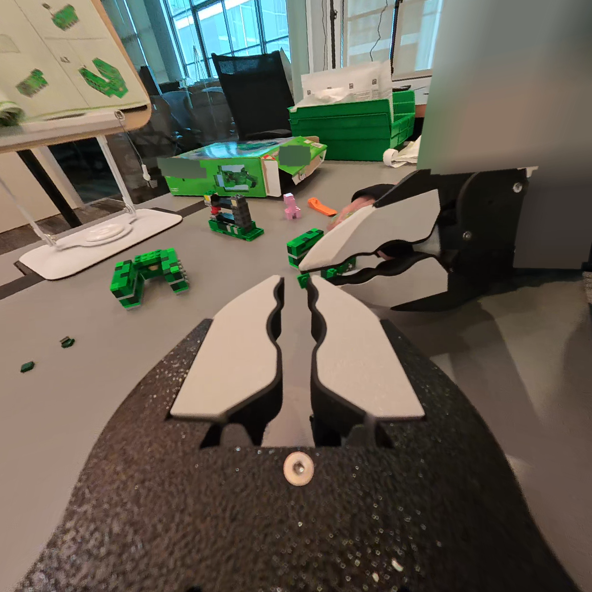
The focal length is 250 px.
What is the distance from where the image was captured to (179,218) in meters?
0.471

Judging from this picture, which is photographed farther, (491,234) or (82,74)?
(82,74)

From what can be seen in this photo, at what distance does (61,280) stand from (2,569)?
32.4 centimetres

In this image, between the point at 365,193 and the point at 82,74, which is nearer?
the point at 365,193

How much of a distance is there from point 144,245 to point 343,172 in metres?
0.466

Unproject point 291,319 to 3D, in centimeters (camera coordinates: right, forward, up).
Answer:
(-0.4, 23.9, -2.2)

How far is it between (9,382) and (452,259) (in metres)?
0.367

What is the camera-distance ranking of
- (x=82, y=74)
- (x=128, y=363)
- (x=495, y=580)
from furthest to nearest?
(x=82, y=74)
(x=128, y=363)
(x=495, y=580)

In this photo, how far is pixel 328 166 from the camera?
665 millimetres

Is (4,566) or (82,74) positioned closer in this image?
(4,566)

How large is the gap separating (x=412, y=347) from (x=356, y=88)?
2.580 ft

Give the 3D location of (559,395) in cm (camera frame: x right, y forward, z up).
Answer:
(17.0, 16.0, -6.4)

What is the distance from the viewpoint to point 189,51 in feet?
15.920

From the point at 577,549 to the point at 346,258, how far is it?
0.168 metres

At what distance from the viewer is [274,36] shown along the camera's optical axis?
12.945 feet

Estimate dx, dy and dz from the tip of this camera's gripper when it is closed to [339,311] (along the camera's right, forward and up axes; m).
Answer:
(0.017, -0.044, -0.015)

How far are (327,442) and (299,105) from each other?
31.23 inches

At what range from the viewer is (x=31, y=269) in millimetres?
379

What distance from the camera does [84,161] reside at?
3.027m

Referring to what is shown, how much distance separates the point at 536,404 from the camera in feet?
0.514

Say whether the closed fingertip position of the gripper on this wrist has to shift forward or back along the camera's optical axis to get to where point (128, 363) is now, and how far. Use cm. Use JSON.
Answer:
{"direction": "forward", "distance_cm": 7.4}

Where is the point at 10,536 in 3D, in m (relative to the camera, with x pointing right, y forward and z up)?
(-0.155, 0.134, -0.130)

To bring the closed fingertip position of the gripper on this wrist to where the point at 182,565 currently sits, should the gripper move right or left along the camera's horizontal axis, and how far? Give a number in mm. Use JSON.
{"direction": "left", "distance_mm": 18}

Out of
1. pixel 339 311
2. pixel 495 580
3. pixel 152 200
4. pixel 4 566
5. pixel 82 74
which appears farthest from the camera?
pixel 152 200

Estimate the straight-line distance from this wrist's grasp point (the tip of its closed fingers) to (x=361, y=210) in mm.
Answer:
56

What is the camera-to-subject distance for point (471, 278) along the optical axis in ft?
0.538

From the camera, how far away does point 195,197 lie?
0.574 m
